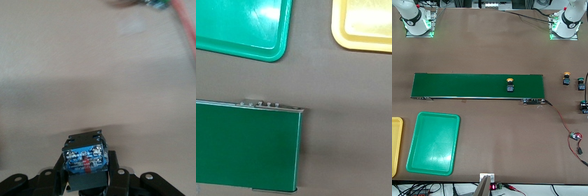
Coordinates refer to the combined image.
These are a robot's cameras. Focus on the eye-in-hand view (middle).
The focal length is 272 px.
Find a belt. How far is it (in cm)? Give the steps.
Position in the image: (196, 142)
Opposite edges: (197, 182), (204, 101)
Span in pixels = √((204 − 197)² + (182 − 101)²) = 81 px
True span ≈ 15.0 cm
Depth = focal length × true span / span in pixels = 272 × 15.0 / 81 = 50.4 cm
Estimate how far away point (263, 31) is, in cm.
49.2
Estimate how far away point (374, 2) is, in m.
0.479
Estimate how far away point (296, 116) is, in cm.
46.9
